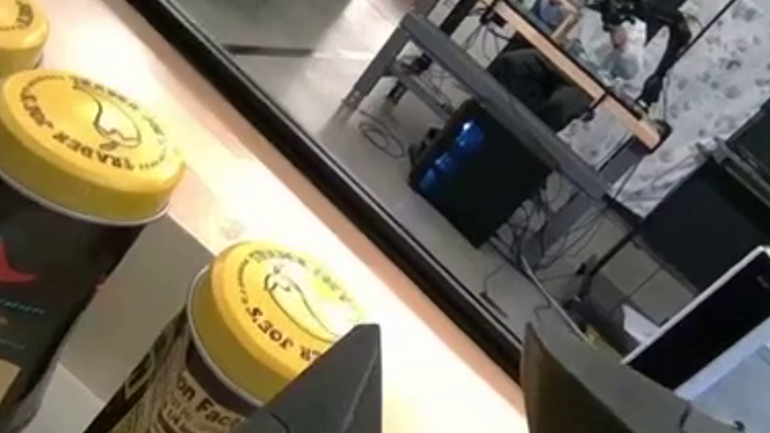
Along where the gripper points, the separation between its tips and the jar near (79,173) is 56 mm.
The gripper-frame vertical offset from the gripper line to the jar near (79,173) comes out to 15 mm up.
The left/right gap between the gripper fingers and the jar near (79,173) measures 86 mm to the left.
